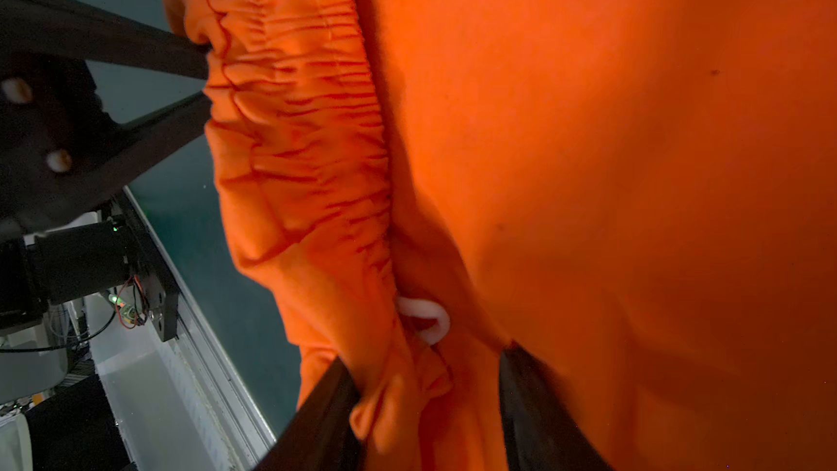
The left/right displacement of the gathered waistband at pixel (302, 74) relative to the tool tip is 3.5 cm to the left.
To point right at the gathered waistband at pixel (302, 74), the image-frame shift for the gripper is up.
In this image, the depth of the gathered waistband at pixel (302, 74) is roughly 9.7 cm.
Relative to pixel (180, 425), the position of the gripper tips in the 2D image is higher.
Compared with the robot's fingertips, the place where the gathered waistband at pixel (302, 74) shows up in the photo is higher.
